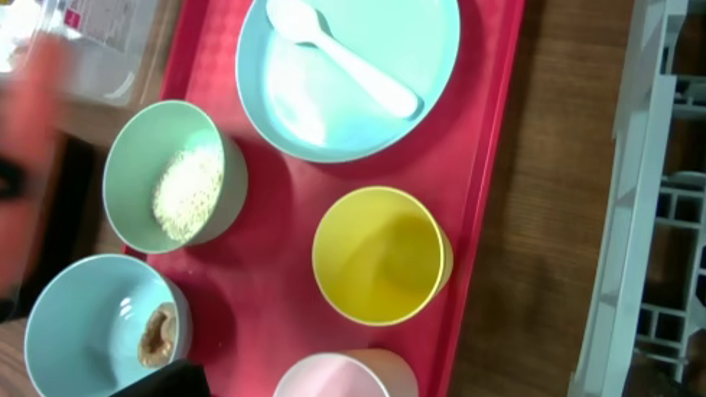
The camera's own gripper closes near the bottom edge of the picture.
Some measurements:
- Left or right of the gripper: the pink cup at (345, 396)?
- Left
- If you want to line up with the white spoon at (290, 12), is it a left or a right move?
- Left
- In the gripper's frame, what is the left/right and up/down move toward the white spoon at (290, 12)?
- 9.9 cm to the left / 6.2 cm up
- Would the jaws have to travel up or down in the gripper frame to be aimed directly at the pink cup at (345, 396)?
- Down
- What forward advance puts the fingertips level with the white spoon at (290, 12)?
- 33.8 cm
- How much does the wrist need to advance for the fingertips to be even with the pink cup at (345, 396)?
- 15.7 cm
